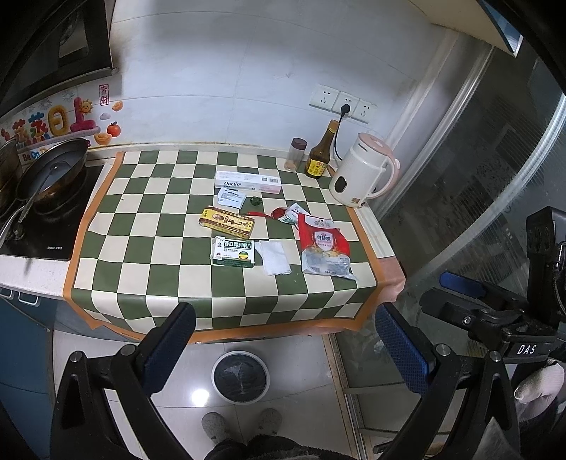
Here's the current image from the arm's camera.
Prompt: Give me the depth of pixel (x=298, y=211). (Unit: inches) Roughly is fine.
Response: 27 in from the camera.

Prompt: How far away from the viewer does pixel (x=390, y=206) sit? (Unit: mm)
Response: The camera is 816 mm from pixel (x=390, y=206).

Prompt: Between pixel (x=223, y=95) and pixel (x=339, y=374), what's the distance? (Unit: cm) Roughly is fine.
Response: Roughly 153 cm.

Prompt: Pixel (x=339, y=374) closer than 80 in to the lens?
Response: Yes

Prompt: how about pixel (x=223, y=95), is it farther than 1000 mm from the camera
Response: No

